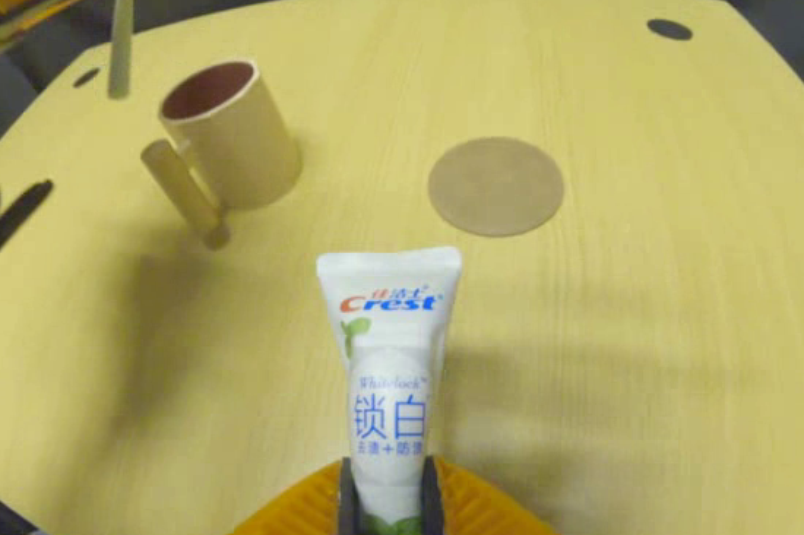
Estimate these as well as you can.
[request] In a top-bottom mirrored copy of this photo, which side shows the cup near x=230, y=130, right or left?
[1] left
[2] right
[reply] [1] left
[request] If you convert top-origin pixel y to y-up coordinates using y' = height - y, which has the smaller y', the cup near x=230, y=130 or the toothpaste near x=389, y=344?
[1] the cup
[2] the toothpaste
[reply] [2] the toothpaste
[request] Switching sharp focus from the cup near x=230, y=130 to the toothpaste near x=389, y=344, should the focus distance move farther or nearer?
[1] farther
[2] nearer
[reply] [2] nearer
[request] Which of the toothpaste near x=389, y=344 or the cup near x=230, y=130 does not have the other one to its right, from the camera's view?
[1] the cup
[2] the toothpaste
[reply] [2] the toothpaste
